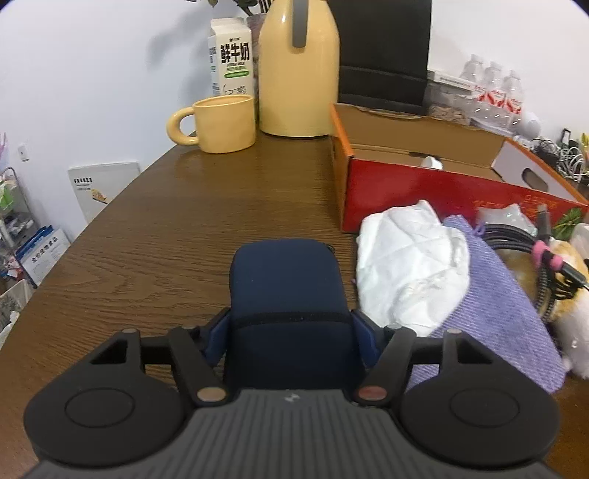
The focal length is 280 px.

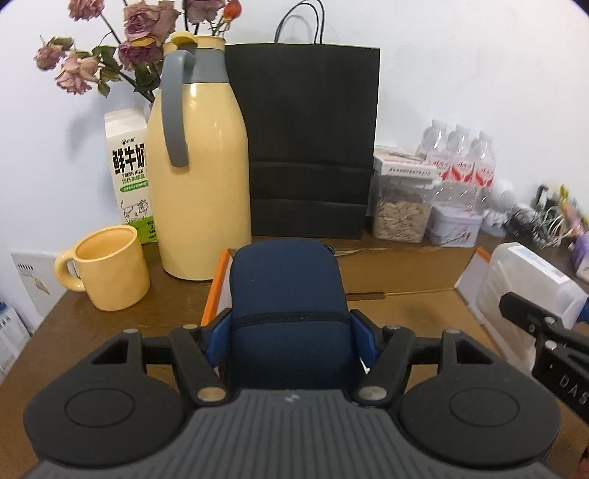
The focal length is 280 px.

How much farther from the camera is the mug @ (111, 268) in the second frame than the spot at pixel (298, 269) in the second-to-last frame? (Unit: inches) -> 4.3 inches
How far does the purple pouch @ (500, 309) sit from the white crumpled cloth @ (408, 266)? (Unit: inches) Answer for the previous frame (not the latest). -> approx. 2.6 inches
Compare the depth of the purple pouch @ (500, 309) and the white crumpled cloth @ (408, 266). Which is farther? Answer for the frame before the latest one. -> the white crumpled cloth
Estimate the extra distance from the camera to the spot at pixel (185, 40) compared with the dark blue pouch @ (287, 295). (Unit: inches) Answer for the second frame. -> approx. 3.1 inches
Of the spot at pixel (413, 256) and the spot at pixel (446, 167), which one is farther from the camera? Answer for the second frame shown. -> the spot at pixel (446, 167)
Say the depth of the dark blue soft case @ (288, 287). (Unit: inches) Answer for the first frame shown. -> approx. 5.7 inches
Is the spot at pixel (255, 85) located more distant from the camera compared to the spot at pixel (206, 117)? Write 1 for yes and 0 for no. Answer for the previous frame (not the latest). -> 1
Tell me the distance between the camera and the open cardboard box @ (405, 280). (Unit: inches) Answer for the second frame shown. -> approx. 12.9 inches
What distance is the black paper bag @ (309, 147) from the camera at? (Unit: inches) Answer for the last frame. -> approx. 16.2 inches
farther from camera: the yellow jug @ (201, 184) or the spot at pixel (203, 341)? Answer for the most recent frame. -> the yellow jug @ (201, 184)
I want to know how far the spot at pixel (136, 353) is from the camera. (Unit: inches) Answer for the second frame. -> approx. 3.0 inches
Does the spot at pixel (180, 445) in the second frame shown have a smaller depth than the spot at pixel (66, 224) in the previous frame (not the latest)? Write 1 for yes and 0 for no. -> 1
